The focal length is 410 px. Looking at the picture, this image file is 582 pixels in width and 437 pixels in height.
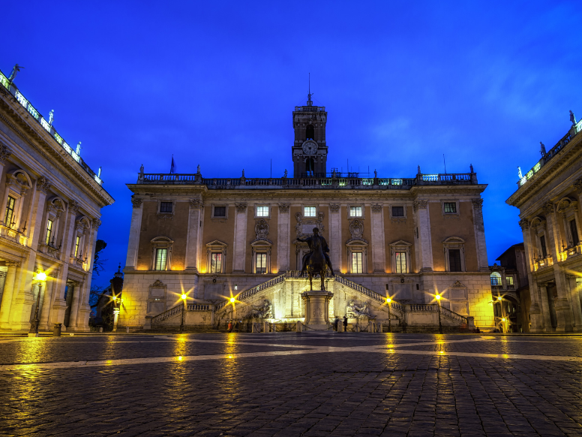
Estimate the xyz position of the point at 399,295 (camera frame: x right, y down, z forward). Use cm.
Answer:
(1107, 785, 4158)

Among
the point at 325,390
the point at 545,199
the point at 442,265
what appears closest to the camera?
the point at 325,390

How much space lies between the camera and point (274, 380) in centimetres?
541

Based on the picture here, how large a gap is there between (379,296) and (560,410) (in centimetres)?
3193

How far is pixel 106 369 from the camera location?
6.60 m

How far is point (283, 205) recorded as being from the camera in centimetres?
4497

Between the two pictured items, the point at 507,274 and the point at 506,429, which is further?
the point at 507,274

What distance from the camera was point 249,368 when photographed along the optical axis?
6.75 m

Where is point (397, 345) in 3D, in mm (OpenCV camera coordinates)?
(3313, 3966, 12683)

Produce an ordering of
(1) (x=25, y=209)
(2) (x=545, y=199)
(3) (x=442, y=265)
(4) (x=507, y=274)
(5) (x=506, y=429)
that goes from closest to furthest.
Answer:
1. (5) (x=506, y=429)
2. (1) (x=25, y=209)
3. (2) (x=545, y=199)
4. (3) (x=442, y=265)
5. (4) (x=507, y=274)

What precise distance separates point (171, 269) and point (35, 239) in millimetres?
15269

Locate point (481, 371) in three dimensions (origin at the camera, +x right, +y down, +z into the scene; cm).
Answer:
(300, 240, 633)

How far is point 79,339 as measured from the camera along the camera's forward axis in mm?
18909

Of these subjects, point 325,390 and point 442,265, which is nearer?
point 325,390

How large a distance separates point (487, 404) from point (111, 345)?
12.7 meters

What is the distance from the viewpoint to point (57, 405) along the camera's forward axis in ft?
12.6

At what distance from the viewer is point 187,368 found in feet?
22.3

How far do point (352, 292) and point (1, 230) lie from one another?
2544cm

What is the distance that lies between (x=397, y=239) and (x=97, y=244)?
4779 cm

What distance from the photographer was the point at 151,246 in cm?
4355

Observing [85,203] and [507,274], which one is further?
[507,274]

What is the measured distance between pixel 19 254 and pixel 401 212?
34.6 metres

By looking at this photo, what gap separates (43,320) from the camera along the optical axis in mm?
30664
